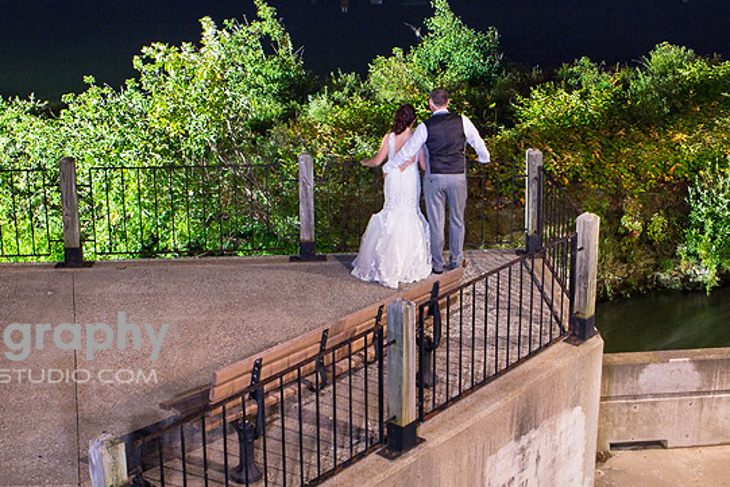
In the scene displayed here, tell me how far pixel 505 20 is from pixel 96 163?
1394 inches

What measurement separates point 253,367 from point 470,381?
1.72 meters

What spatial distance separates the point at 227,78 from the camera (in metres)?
16.0

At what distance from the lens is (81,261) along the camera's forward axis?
1011 cm

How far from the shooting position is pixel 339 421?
7.31 metres

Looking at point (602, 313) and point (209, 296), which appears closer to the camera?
point (209, 296)

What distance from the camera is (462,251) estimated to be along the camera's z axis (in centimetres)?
986

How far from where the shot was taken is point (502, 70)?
84.8 feet

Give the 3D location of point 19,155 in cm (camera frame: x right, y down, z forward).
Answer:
(-512, -133, 1523)

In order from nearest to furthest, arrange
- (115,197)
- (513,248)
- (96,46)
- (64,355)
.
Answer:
(64,355), (513,248), (115,197), (96,46)

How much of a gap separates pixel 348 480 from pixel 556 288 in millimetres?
3407

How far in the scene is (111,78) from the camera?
120 feet

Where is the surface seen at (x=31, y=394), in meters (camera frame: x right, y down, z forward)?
(-2.50, 1.12, 7.88)

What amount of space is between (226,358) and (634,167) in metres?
9.98

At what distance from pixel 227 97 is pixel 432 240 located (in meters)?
7.29

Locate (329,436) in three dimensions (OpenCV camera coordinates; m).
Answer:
(-0.23, 1.31, 7.10)

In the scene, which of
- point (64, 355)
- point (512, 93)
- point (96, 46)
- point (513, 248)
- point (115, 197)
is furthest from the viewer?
point (96, 46)

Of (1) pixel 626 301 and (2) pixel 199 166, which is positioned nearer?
(2) pixel 199 166

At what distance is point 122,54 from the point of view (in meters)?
41.3

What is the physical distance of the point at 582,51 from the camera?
1598 inches

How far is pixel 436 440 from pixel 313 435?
842 mm

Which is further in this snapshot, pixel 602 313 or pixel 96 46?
pixel 96 46

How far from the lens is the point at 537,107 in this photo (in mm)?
19543
